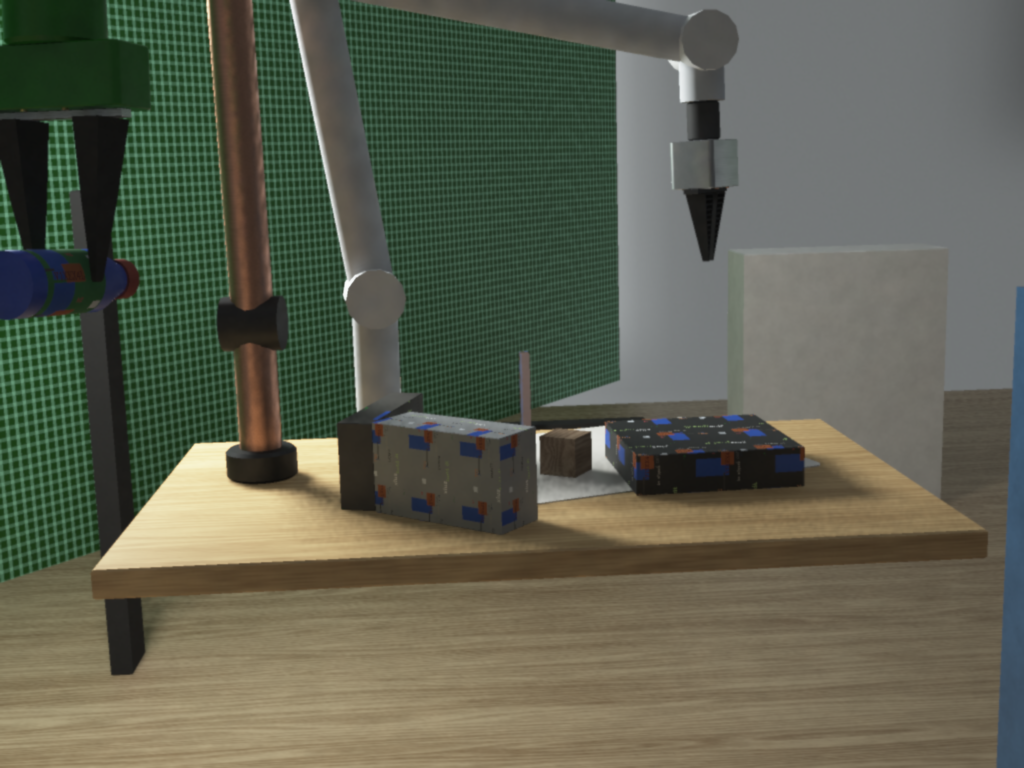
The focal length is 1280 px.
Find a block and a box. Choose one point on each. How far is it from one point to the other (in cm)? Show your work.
Block: pixel (565, 452), depth ≈ 144.0 cm
Box: pixel (703, 454), depth ≈ 135.8 cm
Offset across the image ≈ 14.3 cm
Depth offset = 144.0 − 135.8 = 8.2 cm
Total distance = √(offset across the image² + depth offset²) = √(14.3² + 8.2²) = 16.5 cm
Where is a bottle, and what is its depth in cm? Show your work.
Location: (59, 283)
Edge pixels: (68, 249), (70, 313)
Size in the image = √((70 − 68)² + (313 − 249)²) = 64 px
Real size ≈ 4.4 cm
Depth = focal length × real size / size in the image = 1280 × 4.4 / 64 = 88.0 cm
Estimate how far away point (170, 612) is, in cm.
344.7
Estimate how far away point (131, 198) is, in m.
4.022
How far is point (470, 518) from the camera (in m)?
1.255
